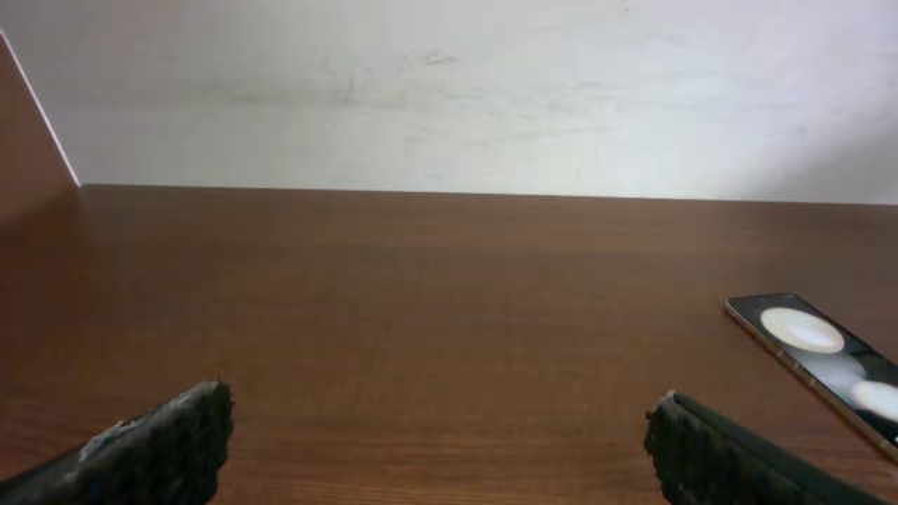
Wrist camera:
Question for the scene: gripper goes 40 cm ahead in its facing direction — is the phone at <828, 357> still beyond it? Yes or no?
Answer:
No.
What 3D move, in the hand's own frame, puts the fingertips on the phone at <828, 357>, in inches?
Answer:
11.2 to the right / 5.8 down / 7.9 forward
